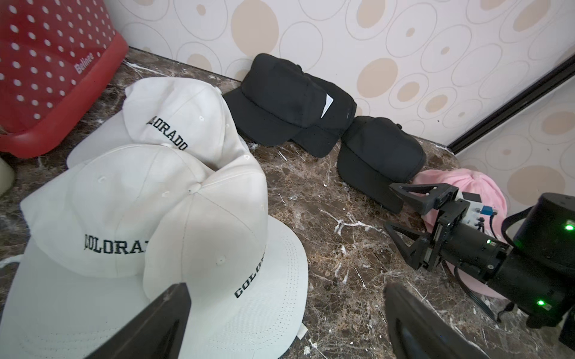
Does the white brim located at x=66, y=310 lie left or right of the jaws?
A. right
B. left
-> B
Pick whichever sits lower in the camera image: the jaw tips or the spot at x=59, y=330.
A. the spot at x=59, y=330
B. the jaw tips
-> A
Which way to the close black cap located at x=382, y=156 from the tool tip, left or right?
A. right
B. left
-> A
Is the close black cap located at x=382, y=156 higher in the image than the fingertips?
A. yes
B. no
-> A
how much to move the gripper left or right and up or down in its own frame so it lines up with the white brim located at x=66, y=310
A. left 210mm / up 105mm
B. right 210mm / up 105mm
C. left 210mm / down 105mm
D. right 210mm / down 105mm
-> C
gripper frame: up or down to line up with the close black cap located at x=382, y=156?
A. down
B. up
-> A
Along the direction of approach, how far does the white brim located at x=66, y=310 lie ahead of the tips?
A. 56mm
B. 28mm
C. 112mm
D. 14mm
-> A
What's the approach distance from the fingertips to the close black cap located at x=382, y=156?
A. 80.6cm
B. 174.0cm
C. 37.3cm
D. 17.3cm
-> C
